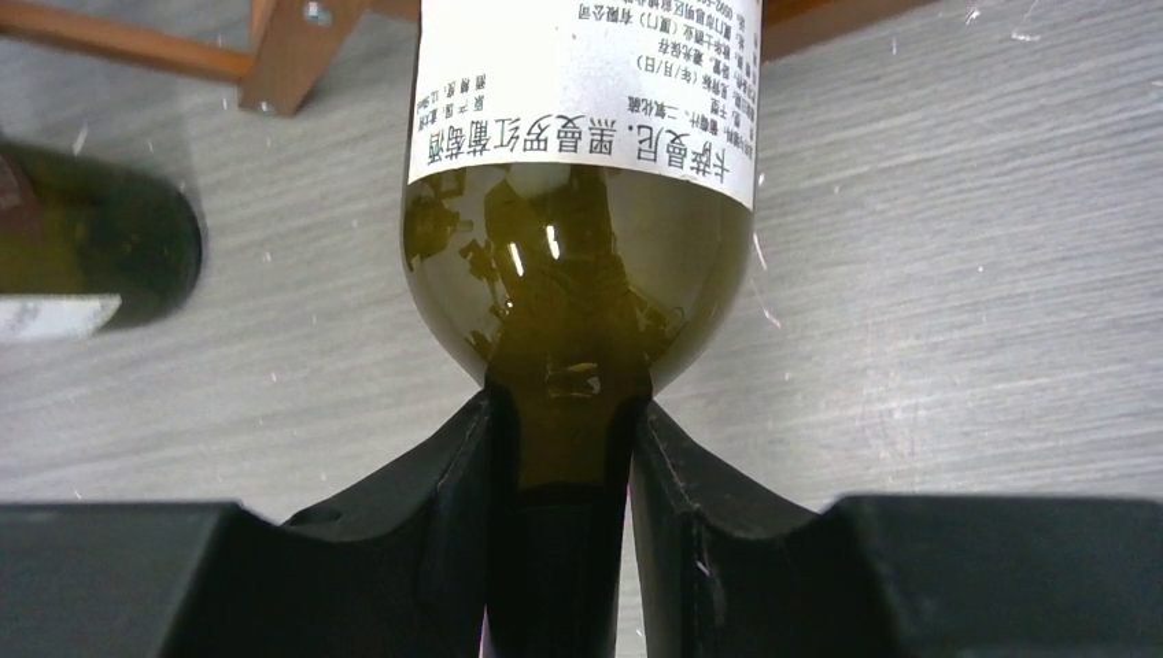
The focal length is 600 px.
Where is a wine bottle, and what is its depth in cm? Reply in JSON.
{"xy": [99, 222], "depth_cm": 22.0}
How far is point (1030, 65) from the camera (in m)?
0.201
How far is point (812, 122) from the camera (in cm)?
21.6
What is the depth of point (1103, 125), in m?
0.198
